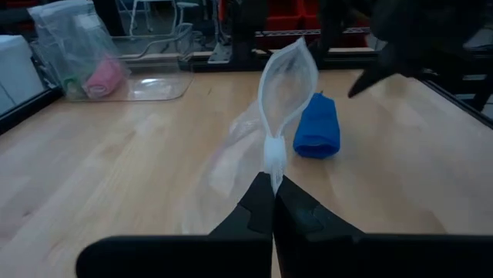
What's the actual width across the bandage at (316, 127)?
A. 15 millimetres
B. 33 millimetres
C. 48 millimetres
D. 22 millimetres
C
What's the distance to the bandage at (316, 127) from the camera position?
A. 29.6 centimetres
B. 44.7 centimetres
A
